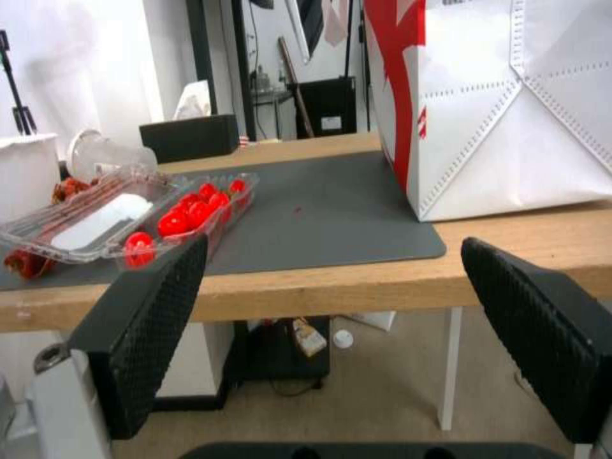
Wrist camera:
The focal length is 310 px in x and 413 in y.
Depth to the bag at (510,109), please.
About 27.9 cm.

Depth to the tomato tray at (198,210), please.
About 34.0 cm.

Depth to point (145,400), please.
About 8.2 cm.

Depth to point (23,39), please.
About 86.2 cm.

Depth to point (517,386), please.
About 113.5 cm.

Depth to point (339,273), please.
About 25.8 cm.

